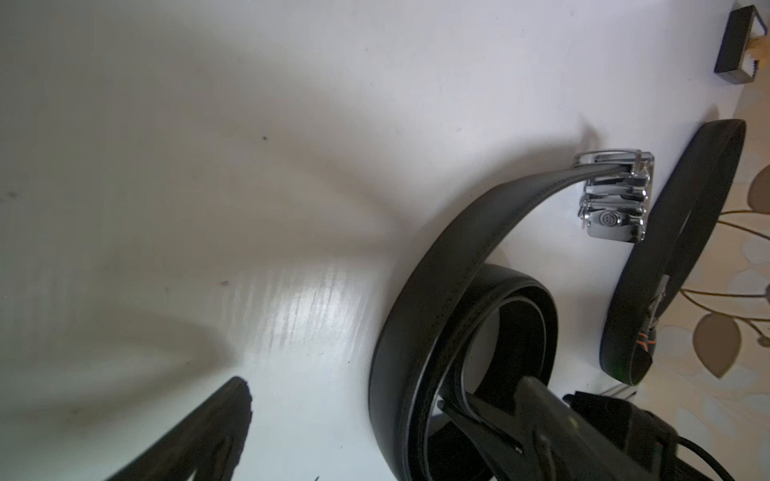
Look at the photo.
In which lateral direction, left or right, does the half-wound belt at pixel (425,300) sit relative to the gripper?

Right.

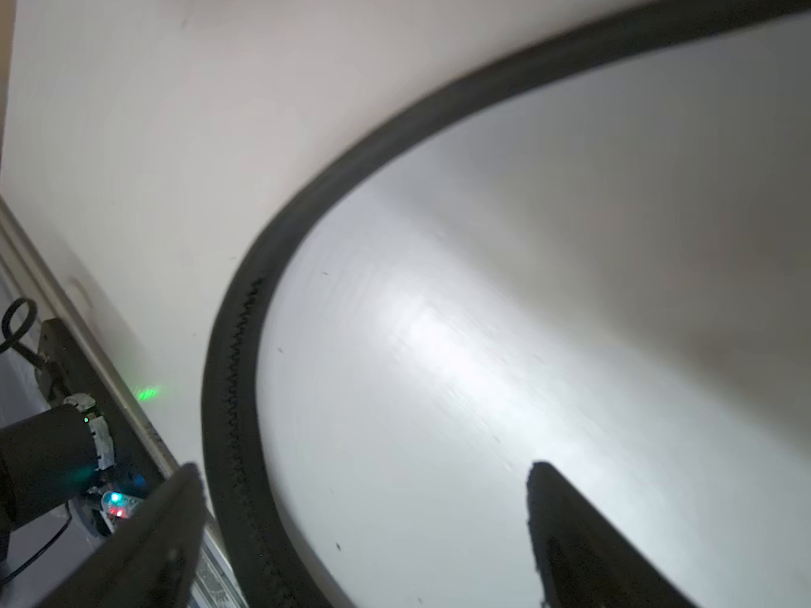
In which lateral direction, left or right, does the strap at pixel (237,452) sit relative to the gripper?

Left.

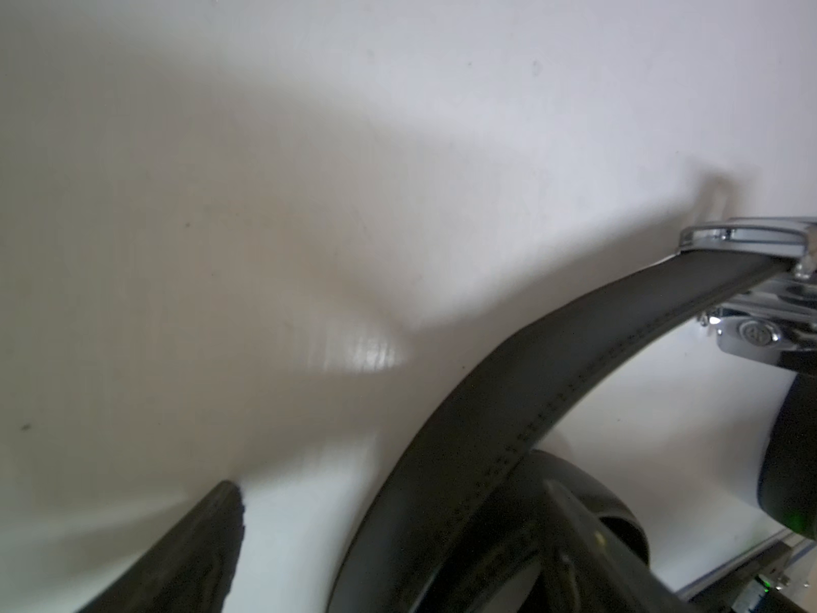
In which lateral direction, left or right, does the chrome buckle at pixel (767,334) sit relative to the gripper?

Right.

